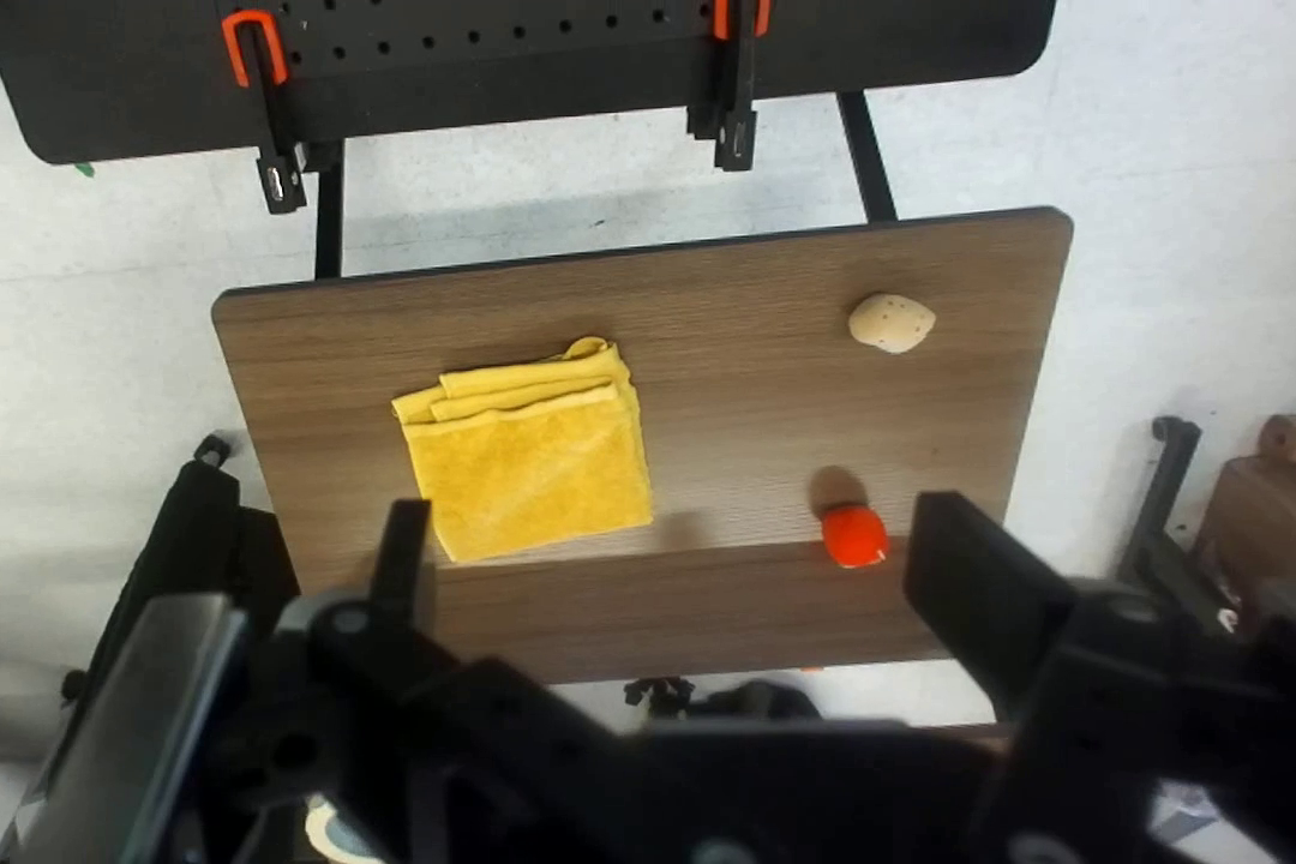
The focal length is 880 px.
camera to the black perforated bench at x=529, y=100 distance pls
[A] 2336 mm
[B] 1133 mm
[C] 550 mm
[C] 550 mm
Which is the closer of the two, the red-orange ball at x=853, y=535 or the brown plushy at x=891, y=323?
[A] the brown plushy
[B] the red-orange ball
[A] the brown plushy
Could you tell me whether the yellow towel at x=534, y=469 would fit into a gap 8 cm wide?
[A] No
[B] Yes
[A] No
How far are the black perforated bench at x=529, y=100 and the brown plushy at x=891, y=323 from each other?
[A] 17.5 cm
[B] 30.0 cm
[B] 30.0 cm
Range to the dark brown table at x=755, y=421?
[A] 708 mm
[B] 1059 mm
[A] 708 mm
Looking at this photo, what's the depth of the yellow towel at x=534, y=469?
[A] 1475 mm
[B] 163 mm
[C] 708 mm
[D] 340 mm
[C] 708 mm
